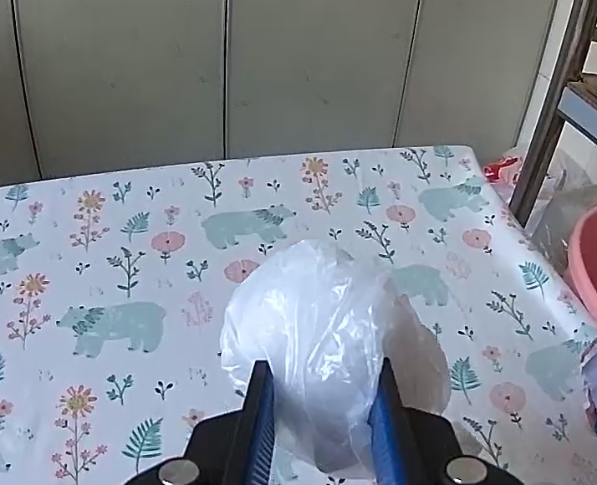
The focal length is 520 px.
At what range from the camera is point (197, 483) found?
0.255ft

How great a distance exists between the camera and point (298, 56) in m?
0.984

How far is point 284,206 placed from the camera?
0.379 meters

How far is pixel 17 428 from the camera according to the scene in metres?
0.223

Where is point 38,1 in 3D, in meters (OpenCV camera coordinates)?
(-0.465, -0.424, 0.757)

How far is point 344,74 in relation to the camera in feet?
3.413

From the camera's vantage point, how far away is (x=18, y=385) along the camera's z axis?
0.243 m

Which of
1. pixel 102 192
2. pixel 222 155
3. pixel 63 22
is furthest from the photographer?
pixel 222 155

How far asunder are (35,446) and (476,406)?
0.231 m

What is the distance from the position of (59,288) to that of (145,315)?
62mm

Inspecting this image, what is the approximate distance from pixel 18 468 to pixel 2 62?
2.788ft

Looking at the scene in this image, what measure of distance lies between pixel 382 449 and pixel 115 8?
0.922m

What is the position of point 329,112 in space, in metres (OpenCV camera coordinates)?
(0.066, -0.281, 1.092)

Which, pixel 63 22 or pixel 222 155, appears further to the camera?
pixel 222 155

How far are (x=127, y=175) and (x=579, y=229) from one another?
13.89 inches

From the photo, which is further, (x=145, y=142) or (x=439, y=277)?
(x=145, y=142)

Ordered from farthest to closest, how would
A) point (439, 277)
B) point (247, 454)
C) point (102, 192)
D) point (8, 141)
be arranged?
point (8, 141), point (102, 192), point (439, 277), point (247, 454)

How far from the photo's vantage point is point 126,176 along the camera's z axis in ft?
1.232

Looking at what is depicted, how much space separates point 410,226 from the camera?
37.5cm

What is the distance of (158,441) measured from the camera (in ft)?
0.757

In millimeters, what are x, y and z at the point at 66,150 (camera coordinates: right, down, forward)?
(-473, -186, 965)

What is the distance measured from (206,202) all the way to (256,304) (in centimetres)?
25.0

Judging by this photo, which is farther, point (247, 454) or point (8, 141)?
point (8, 141)
